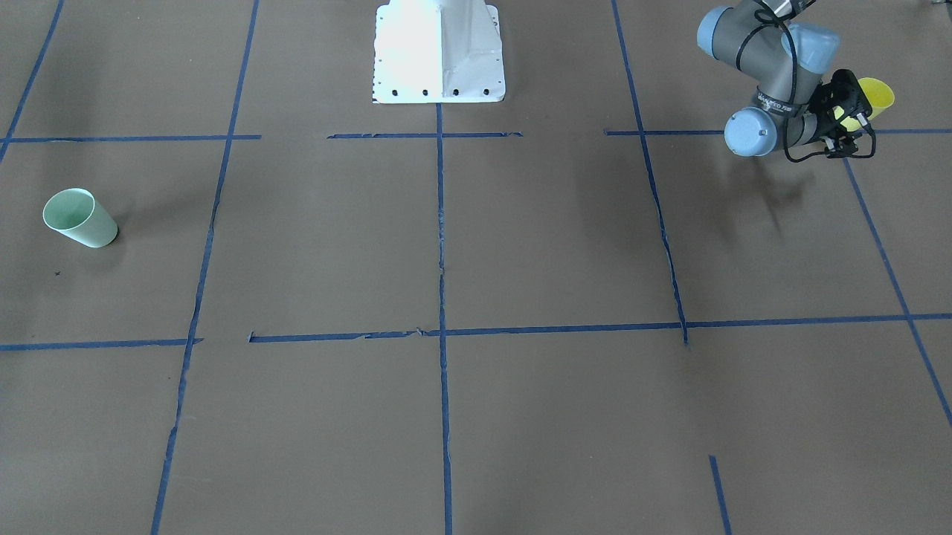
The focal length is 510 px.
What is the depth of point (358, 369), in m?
0.808
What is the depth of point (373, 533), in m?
0.716
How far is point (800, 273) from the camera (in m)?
0.914
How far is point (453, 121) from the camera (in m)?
1.013
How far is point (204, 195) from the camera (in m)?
0.921
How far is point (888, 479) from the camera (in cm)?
77.5
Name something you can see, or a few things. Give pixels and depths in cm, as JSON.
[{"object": "green plastic cup", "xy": [75, 212], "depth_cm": 85.0}, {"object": "white pedestal column with base", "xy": [425, 51], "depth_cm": 100.0}]
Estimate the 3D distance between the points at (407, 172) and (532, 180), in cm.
23.5
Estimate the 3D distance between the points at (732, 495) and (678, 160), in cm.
60.1
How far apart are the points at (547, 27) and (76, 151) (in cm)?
96.3
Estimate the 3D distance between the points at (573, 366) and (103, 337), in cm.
74.4
